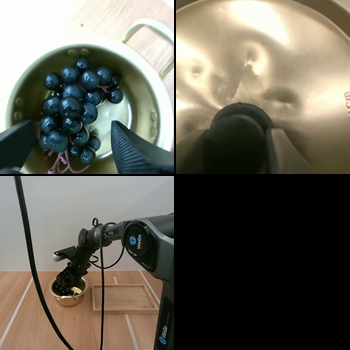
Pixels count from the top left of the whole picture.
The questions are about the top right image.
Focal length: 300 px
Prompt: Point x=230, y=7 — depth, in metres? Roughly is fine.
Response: 0.15 m

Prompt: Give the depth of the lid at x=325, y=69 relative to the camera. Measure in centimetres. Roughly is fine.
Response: 15 cm

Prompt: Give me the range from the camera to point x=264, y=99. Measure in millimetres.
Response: 148 mm

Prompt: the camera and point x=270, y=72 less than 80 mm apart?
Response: Nope

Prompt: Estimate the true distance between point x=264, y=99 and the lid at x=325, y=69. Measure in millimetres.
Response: 35 mm

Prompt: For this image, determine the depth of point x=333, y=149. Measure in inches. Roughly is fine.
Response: 6 in

